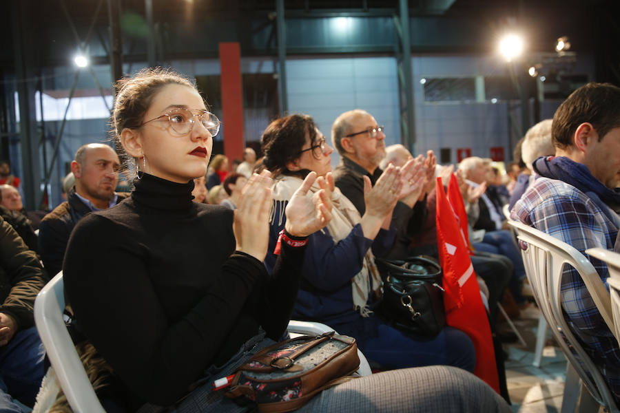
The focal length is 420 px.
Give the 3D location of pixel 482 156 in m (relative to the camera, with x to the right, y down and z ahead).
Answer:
(5.04, -1.46, 12.20)

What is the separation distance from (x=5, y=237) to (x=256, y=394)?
5.72ft

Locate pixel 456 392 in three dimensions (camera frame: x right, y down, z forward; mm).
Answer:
(345, 437, 982)

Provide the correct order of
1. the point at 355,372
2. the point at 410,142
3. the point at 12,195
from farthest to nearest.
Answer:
the point at 410,142
the point at 12,195
the point at 355,372

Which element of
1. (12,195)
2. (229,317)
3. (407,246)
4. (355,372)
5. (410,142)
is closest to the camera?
(229,317)

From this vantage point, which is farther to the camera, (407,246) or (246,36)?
(246,36)

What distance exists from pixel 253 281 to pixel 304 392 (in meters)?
0.31

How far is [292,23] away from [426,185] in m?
9.62

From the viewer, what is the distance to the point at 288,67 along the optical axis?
11.4 meters

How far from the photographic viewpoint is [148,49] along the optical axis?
9000mm

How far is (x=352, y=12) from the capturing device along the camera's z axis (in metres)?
11.3

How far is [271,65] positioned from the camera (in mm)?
11180

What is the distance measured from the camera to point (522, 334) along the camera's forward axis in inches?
139

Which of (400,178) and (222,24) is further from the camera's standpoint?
(222,24)

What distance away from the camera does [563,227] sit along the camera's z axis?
1518 millimetres

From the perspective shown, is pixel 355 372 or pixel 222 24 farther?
pixel 222 24

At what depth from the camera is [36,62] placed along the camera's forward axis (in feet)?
33.1

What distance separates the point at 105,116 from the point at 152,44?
9.60ft

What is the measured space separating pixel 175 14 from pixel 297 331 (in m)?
11.1

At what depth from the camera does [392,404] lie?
3.21 feet

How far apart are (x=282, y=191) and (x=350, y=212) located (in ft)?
1.40

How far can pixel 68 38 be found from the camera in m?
10.4

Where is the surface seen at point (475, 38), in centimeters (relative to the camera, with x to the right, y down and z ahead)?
(468, -474, 1179)
